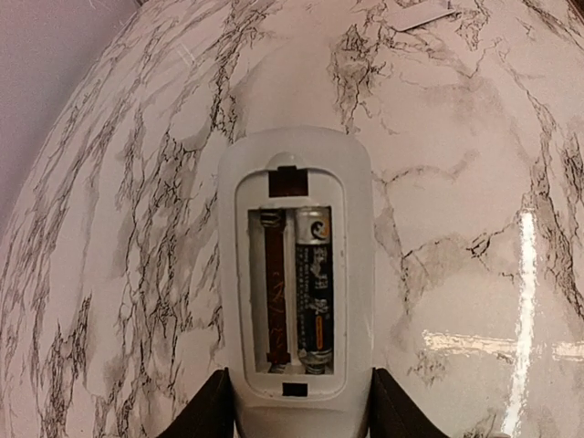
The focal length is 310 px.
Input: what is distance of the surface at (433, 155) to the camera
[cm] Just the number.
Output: 15.3
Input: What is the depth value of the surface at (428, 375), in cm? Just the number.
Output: 11.5
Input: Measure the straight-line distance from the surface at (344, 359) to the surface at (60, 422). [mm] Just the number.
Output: 264
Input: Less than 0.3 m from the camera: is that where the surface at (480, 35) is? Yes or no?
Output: Yes.
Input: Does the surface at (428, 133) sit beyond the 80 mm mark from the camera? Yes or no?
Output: Yes.
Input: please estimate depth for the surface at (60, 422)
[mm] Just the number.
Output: 168
